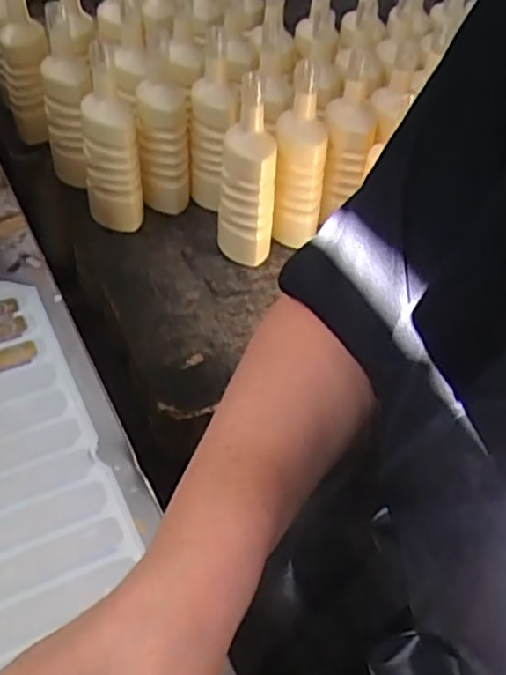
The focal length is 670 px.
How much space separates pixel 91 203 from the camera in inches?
39.24

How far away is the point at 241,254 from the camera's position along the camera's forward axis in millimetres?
988

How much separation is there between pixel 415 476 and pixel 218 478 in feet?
0.290

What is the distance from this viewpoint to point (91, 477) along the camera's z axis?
1.434 feet

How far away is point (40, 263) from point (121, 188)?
44.1 centimetres

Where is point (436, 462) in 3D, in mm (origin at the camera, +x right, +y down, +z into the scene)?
(79, 53, 284)

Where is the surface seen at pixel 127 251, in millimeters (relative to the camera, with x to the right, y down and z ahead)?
(-193, -131, 1045)

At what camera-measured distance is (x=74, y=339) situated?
52.9cm

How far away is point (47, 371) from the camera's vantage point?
19.56 inches

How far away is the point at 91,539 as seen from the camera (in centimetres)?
40.8

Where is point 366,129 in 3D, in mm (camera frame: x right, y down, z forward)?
(160, -292, 962)

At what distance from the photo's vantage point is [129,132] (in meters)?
0.935

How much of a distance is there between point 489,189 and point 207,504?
0.168 metres

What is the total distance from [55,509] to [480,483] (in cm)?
27.4

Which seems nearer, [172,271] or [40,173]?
[172,271]

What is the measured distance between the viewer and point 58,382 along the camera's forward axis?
491 mm

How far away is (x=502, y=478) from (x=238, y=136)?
71.1 cm

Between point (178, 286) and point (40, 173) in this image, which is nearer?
point (178, 286)

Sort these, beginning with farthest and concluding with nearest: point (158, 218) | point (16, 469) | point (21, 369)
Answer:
point (158, 218)
point (21, 369)
point (16, 469)

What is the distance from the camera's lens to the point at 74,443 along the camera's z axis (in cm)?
45.6

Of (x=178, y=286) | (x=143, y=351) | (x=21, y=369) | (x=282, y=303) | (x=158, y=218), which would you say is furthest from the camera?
(x=158, y=218)

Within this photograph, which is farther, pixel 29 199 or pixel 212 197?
pixel 29 199

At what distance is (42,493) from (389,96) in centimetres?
78.4
